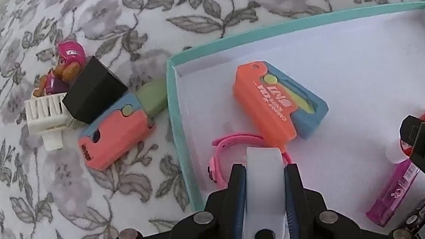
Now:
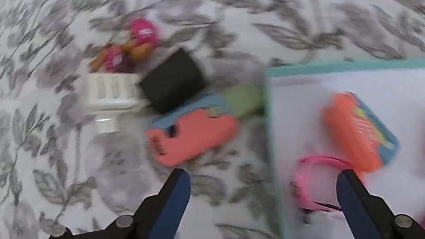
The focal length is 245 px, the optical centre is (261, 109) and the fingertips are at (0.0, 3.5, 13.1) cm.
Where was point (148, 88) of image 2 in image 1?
[69, 102]
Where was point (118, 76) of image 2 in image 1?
[50, 97]
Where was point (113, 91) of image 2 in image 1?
[45, 112]
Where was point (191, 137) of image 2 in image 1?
[110, 139]
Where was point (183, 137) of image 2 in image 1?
[103, 140]
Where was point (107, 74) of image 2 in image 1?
[40, 98]
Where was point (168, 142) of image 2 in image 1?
[93, 147]
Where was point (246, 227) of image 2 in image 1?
[175, 219]
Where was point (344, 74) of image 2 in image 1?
[256, 44]
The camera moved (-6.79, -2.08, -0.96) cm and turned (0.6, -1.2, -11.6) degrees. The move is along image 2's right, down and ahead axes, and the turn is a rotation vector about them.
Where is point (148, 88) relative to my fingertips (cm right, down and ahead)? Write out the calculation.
Match in image 1: (69, 102)
Lens distortion: too large to triangulate
Depth by eye ~ 17.6 cm
Right of the camera ~ -8.9 cm
Down from the camera ~ -1.6 cm
Offset = (right, down, depth) - fingertips = (-8.9, -1.6, 17.6) - (0.0, 3.5, 13.1) = (-8.9, -5.1, 4.5) cm
Between the fingers? no
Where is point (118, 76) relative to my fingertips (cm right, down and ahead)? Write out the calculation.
Match in image 1: (50, 97)
Lens distortion: too large to triangulate
Depth by eye ~ 17.8 cm
Right of the camera ~ -12.0 cm
Down from the camera ~ -2.7 cm
Offset = (right, down, depth) - fingertips = (-12.0, -2.7, 17.8) - (0.0, 3.5, 13.1) = (-12.0, -6.2, 4.7) cm
Between the fingers? no
